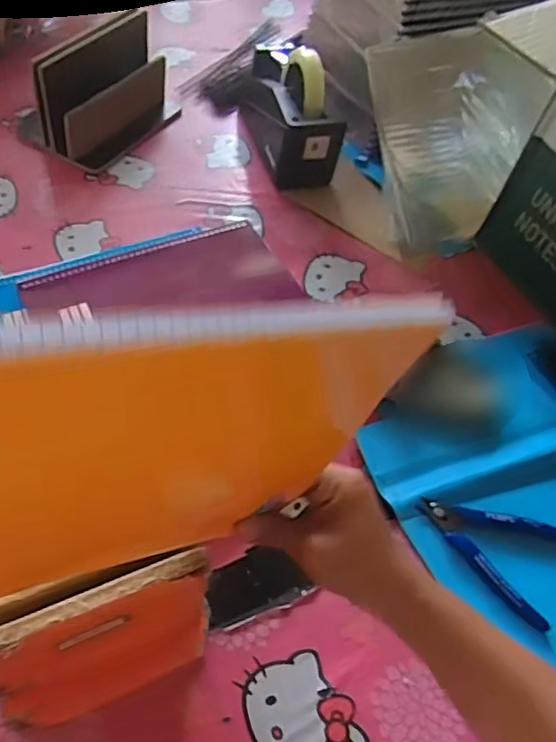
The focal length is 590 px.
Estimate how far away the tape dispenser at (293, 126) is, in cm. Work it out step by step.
Opposite edges: (262, 44), (318, 187)
Real size ≈ 20.1 cm
Size in pixels = √((318 − 262)² + (187 − 44)²) = 154 px
Depth = focal length × real size / size in pixels = 590 × 20.1 / 154 = 77.0 cm
